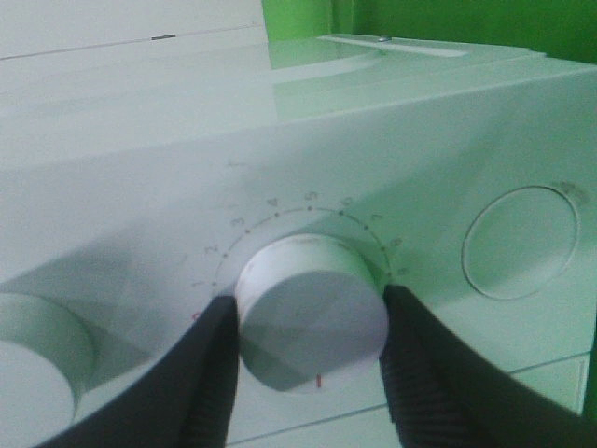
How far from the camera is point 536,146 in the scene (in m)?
0.121

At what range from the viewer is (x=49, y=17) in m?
0.728

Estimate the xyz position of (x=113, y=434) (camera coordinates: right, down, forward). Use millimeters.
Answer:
(-24, 30, 61)

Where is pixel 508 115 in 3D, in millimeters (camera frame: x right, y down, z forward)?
(52, -23, 117)

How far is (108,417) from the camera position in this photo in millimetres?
66

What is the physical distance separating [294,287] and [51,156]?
6.2 cm

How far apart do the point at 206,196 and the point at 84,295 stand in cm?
3.9

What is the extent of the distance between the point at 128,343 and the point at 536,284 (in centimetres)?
11.5

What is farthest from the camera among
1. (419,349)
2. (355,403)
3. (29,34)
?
(29,34)

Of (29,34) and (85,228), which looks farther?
(29,34)

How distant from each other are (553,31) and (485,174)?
0.074 metres

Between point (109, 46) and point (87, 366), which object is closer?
point (87, 366)

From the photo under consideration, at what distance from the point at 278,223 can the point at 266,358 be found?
32mm

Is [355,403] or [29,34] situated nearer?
[355,403]

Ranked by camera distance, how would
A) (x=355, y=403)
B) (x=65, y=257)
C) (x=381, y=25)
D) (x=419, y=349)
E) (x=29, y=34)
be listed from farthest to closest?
1. (x=29, y=34)
2. (x=381, y=25)
3. (x=355, y=403)
4. (x=65, y=257)
5. (x=419, y=349)

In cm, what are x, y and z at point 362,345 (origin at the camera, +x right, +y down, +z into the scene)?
(1.5, 3.3, 11.3)

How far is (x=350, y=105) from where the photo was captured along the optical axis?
0.114 m

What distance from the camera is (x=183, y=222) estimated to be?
0.113 metres

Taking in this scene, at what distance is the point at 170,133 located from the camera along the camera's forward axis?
0.365ft

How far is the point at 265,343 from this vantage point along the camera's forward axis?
0.356 feet

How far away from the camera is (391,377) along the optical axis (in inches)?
4.23

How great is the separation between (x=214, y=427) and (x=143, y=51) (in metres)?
0.748

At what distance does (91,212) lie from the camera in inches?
4.27
